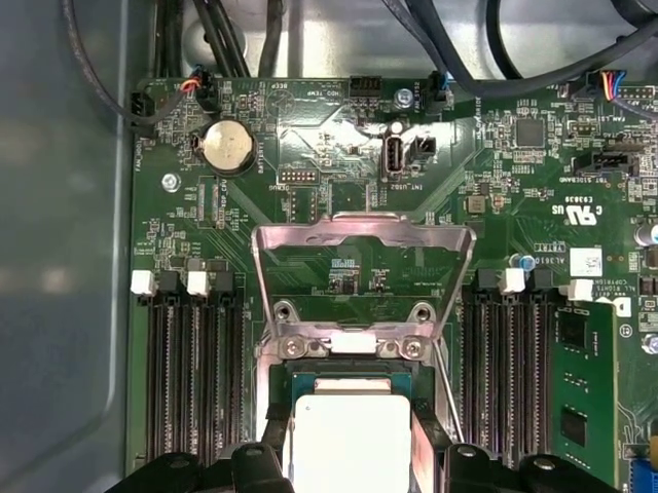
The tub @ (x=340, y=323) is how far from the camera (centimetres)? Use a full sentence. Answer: I can't spot any tub.
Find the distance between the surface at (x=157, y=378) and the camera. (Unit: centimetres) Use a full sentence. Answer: The distance from the camera to the surface at (x=157, y=378) is 16 centimetres.
